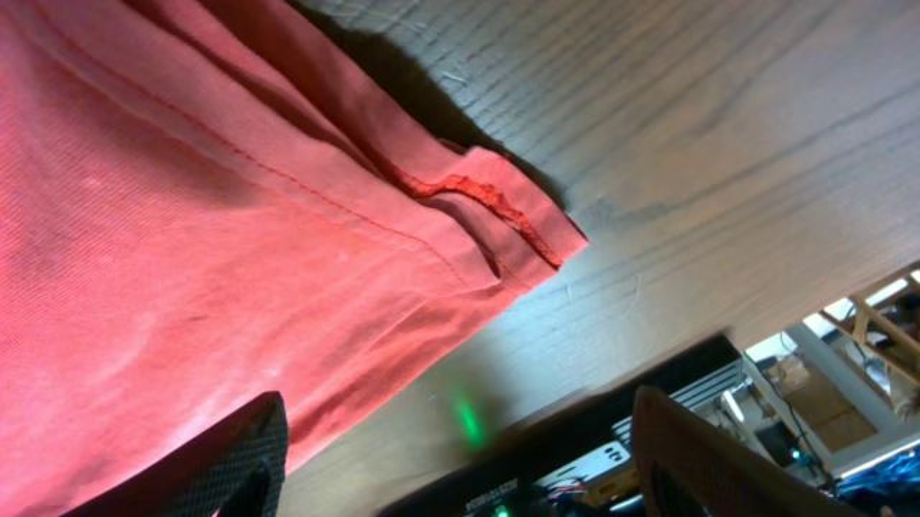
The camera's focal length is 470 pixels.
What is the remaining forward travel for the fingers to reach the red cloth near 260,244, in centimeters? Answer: 6.3
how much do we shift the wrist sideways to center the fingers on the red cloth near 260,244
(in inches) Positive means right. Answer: -2.4
